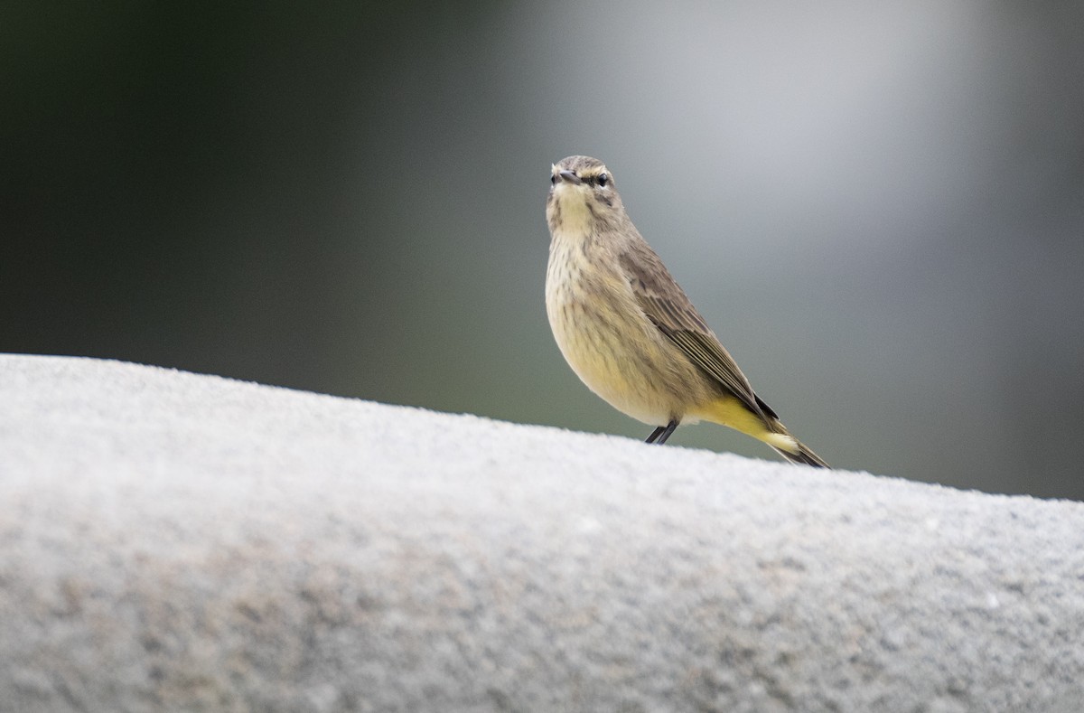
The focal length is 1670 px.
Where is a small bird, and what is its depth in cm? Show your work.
Location: (639, 321)
Opposite edges: (549, 173), (818, 466)
Apparent span = √((818 - 549)² + (466 - 173)²) = 398 px
Real span ≈ 11.5 cm
Distance = focal length · real span / apparent span = 1670 · 11.5 / 398 = 48.3 cm
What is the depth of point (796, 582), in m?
0.34
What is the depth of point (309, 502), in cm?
31.9
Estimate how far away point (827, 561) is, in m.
0.34
